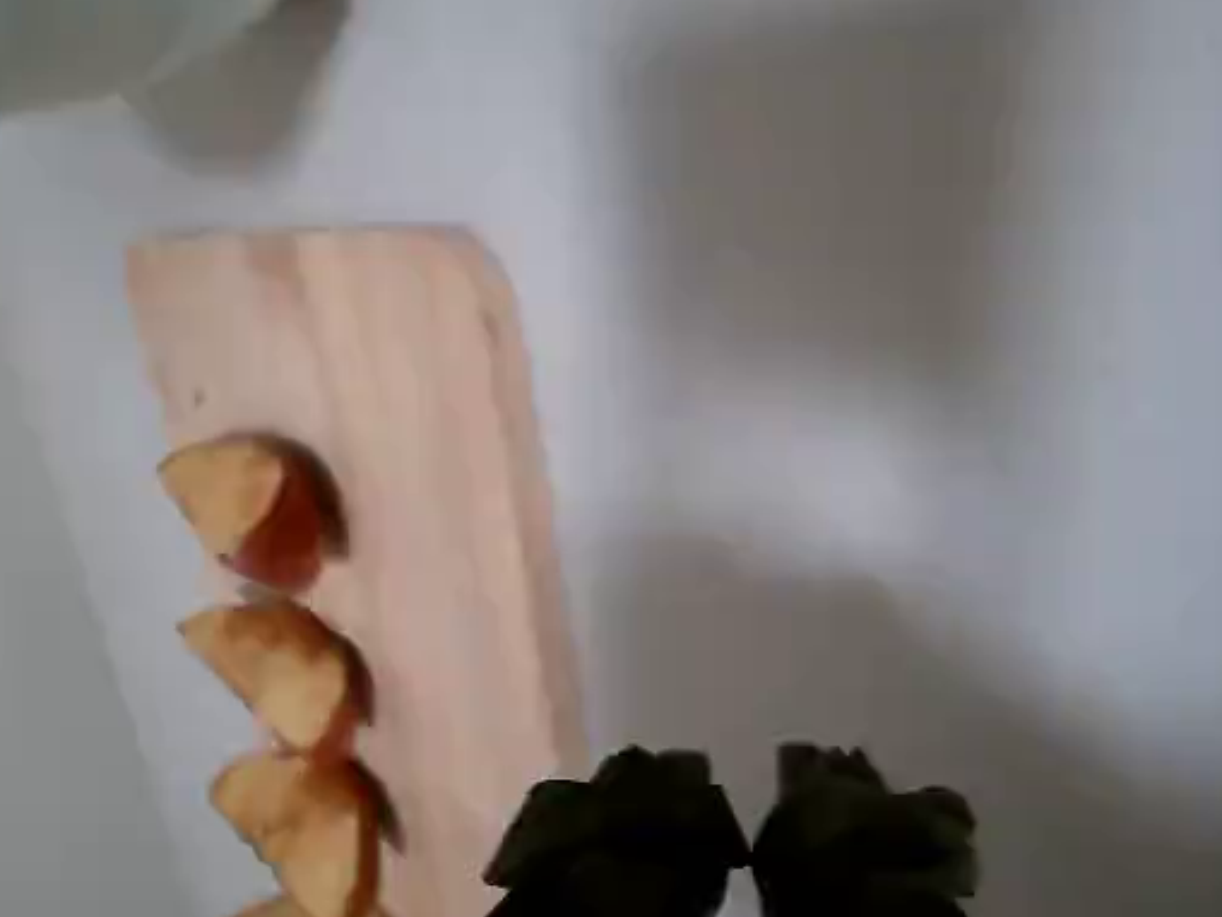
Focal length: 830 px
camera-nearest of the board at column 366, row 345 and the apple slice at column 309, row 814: the board
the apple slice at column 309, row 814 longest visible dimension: 3.7 cm
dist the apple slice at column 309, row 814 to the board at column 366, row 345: 9.3 cm
